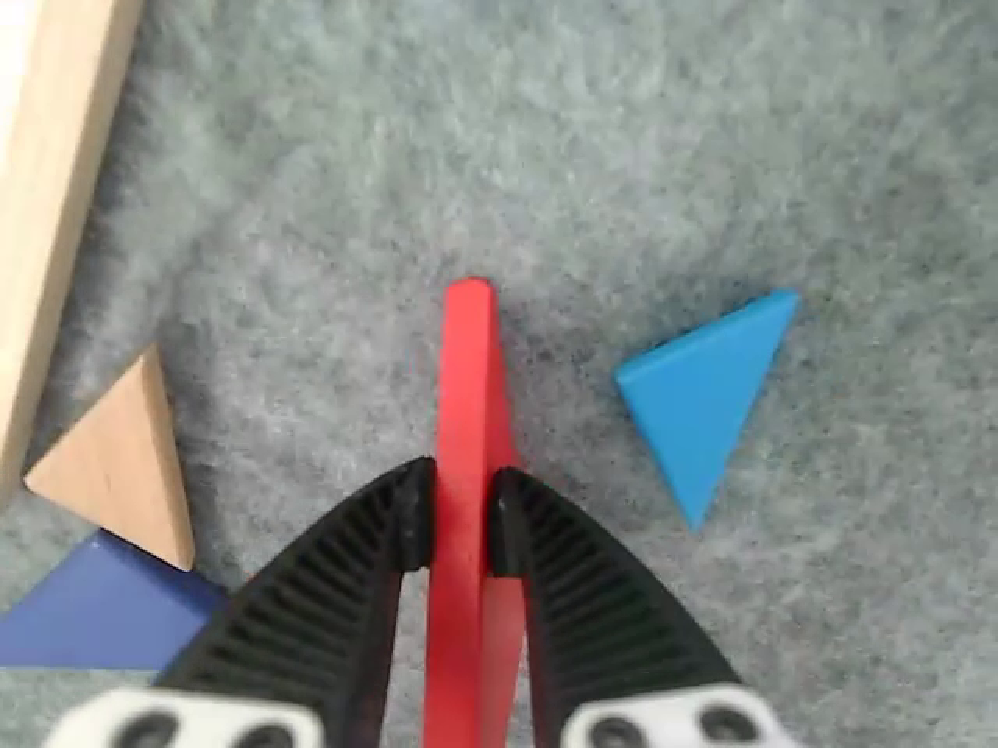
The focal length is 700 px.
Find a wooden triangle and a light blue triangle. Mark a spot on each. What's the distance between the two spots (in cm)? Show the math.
Wooden triangle: at (122, 460), depth ≈ 12.7 cm
Light blue triangle: at (700, 398), depth ≈ 12.7 cm
Gap across the image ≈ 10.5 cm
Depth gap = 12.7 - 12.7 = 0.0 cm
Distance = √(gap across the image² + depth gap²) = √(10.5² + 0.0²) = 10.5 cm
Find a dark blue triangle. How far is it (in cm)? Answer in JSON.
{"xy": [103, 608], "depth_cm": 14.0}
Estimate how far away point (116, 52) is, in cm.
10.5
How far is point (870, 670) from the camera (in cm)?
16.3
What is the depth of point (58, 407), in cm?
13.3
